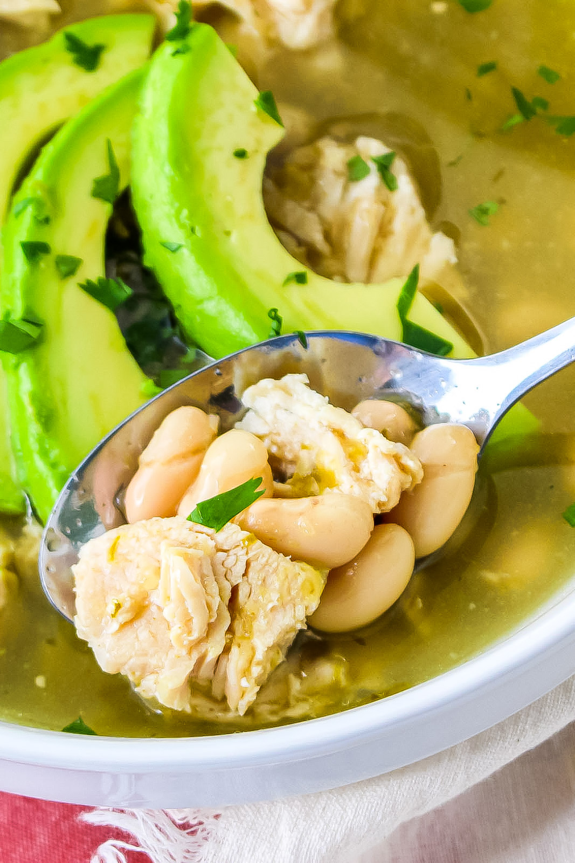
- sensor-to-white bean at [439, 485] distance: 6 inches
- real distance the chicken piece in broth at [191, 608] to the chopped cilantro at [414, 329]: 2 inches
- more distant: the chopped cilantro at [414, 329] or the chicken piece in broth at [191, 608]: The chopped cilantro
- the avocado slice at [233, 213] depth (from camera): 7 inches
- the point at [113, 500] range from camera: 7 inches
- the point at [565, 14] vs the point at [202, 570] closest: The point at [202, 570]
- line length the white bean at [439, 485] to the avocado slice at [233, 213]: 2 inches
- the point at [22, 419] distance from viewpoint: 7 inches
